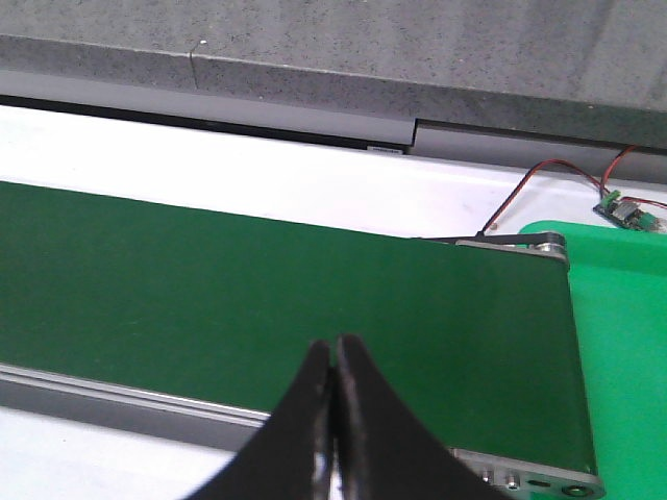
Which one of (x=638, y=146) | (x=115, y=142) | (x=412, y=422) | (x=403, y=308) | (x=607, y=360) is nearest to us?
(x=412, y=422)

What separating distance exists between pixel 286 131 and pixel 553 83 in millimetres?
275

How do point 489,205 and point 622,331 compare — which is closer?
point 622,331

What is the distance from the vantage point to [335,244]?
37.5 centimetres

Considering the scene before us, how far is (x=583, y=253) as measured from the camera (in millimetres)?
443

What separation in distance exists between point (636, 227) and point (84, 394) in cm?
46.7

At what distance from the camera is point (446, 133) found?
537 mm

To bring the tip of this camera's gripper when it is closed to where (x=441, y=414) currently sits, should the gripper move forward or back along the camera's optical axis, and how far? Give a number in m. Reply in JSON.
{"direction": "forward", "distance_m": 0.173}

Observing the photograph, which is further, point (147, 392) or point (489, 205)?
point (489, 205)

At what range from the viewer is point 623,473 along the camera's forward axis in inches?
12.92

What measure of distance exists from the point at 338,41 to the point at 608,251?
32.5cm

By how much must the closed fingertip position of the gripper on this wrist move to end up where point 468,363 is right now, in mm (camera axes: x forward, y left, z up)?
(195, -81, -44)

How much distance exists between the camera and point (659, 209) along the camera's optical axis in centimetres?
49.8

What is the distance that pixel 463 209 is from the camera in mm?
497

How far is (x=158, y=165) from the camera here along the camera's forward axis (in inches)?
21.10

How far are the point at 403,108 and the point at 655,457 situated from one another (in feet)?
1.13

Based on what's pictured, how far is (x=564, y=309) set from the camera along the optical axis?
338 mm

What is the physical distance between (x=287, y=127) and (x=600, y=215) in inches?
13.05

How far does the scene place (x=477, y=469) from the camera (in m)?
0.28

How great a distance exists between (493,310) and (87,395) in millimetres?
257

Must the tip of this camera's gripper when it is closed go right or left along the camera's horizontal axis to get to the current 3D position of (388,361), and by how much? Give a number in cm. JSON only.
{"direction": "right", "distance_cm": 3.2}

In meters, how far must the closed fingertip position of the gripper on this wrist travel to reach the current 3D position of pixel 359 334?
0.21

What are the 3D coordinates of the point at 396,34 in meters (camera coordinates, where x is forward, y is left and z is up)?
(0.542, -0.070, 0.213)

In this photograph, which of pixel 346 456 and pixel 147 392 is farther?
pixel 147 392

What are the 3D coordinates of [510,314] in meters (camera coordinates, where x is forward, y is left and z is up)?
(0.335, -0.117, -0.050)

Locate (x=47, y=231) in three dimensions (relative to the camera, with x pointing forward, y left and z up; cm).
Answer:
(37.9, 20.7, 0.5)

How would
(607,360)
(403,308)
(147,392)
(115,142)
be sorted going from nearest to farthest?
(147,392)
(403,308)
(607,360)
(115,142)
